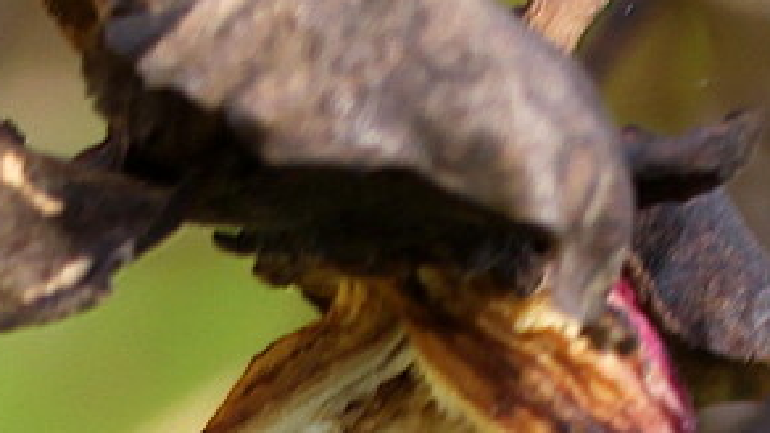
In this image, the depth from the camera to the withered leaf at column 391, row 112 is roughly 4 inches.
